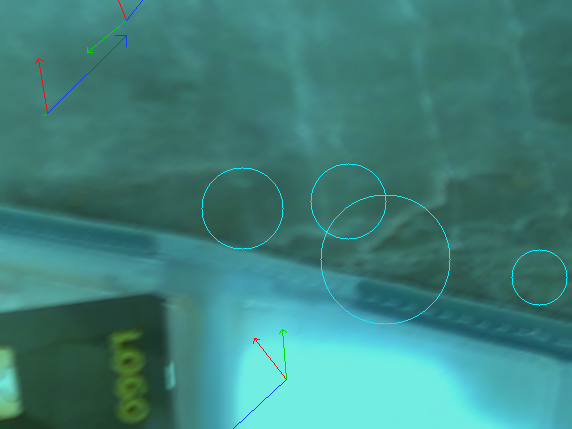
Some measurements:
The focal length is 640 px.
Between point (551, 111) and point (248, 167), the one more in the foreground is point (551, 111).
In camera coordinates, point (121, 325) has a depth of 4 inches.
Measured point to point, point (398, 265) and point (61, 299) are 3 inches apart.
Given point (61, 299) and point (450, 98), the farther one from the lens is point (61, 299).
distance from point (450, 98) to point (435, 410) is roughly 2 inches
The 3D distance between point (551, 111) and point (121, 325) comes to 3 inches.
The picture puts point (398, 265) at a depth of 4 inches.
